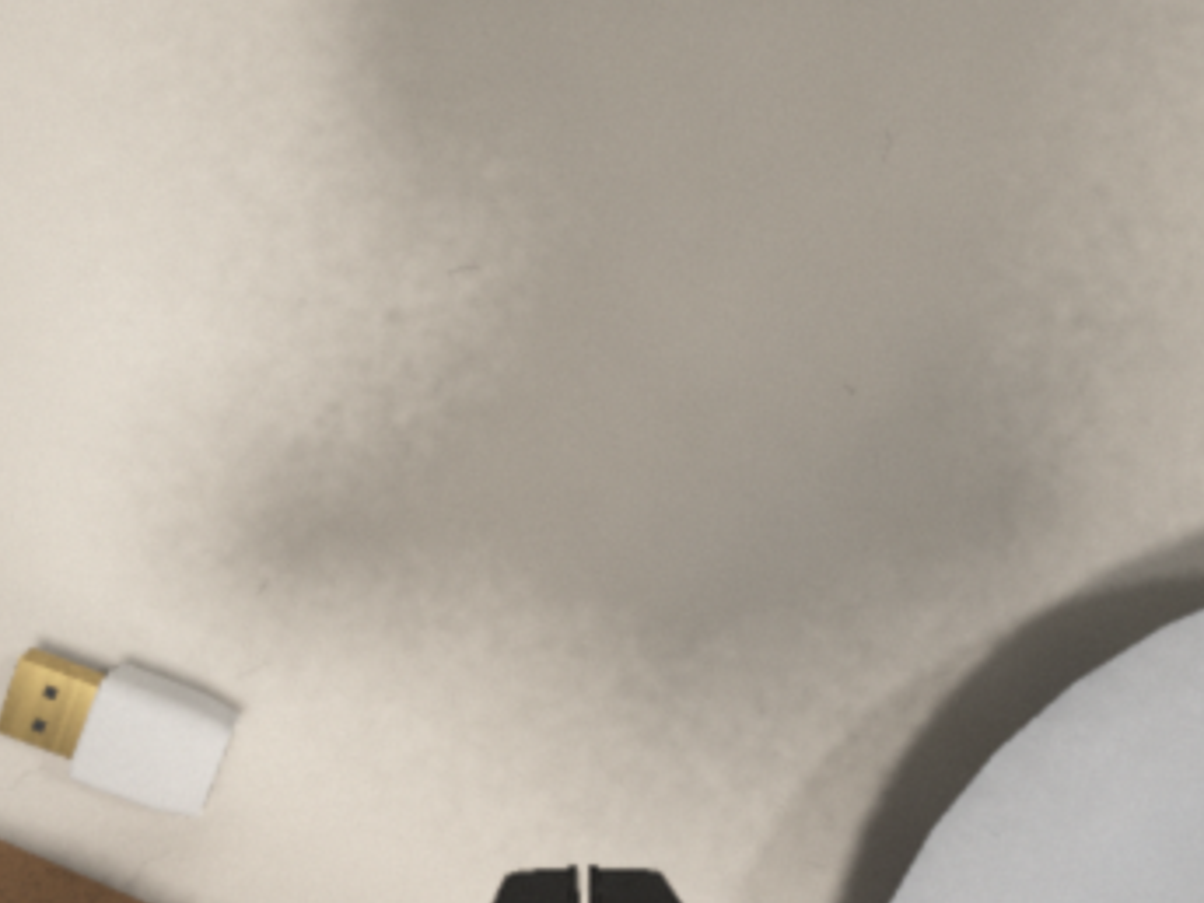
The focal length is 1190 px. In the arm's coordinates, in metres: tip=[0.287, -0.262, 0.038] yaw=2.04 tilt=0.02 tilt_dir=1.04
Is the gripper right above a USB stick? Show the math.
USB stick: pixel (120, 729)
Spot straight below the gripper: (558, 645)
Gap right in the picture ~ -0.060 m
Gap up in the picture ~ -0.008 m
Picture right, in the arm's axes = (cos(yaw), sin(yaw)) = (cos(2.04), sin(2.04)) = (-0.452, 0.892)
Picture up, in the arm's axes = (-sin(yaw), cos(yaw)) = (-0.892, -0.452)
Move = gap right * picture right + gap up * picture up = -0.060 * (-0.452, 0.892) + (-0.008) * (-0.892, -0.452) = (0.034, -0.050) m
Goal = tip + move = (0.287, -0.262) + (0.034, -0.050) = (0.321, -0.312) m
Distance to move = sqrt(0.034**2 + (-0.050)**2) = 0.060 m
Lined up (within 0.02 m)? 0.060 >= 0.02, so no
